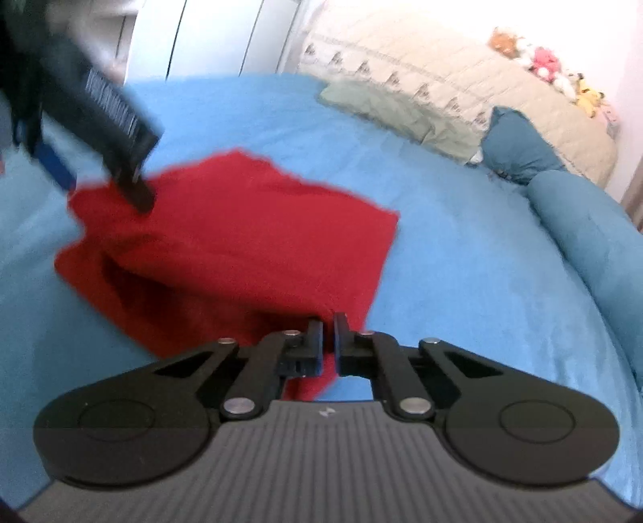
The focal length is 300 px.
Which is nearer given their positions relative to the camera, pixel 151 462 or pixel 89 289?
pixel 151 462

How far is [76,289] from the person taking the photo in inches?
5.24

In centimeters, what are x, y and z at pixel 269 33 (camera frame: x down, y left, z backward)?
(-110.6, 28.8, -119.3)

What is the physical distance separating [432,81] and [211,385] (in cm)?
145.1

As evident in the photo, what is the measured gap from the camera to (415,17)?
1068mm

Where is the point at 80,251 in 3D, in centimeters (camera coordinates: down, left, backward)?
(0.0, 16.4, -14.9)

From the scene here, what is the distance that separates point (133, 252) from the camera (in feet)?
0.506

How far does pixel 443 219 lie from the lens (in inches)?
18.00

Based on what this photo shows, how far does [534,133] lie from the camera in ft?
3.343

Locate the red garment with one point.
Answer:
(240, 241)

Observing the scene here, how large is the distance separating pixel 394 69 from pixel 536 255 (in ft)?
3.600

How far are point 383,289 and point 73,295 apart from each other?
0.788 ft

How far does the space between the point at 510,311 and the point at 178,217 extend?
1.186 ft

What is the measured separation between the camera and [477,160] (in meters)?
0.904

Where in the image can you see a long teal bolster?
(591,225)

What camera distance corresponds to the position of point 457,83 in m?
1.120

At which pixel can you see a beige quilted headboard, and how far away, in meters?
(442, 81), 1.137 meters

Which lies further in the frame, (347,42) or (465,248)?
(347,42)

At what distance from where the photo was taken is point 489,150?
1107 mm

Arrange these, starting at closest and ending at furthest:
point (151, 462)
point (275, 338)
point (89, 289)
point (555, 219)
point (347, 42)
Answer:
point (151, 462)
point (275, 338)
point (89, 289)
point (555, 219)
point (347, 42)
